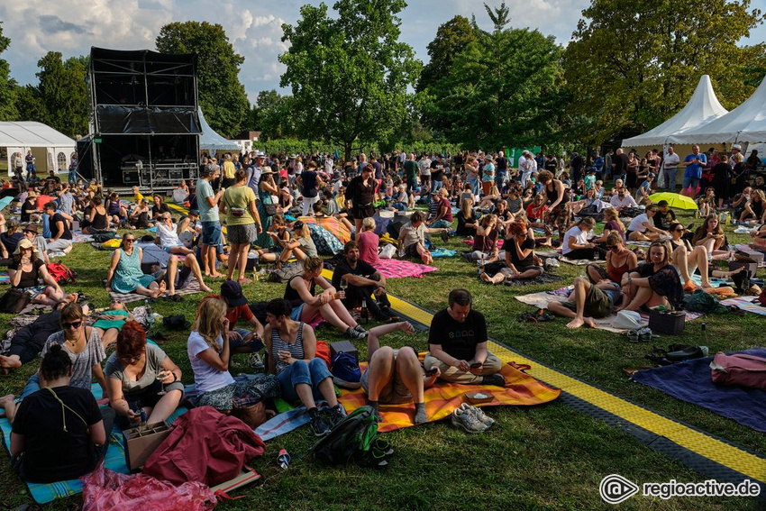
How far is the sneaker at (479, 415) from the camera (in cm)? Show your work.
Edge pixels: (464, 403), (493, 425)
True size across the line of sight ≈ 30.3 cm
Size in the image = √((493 - 464)² + (425 - 403)²) = 36 px
Focal length ≈ 580 px
Distance from the camera = focal length · true size / size in the image = 580 · 30.3 / 36 = 488.2 cm
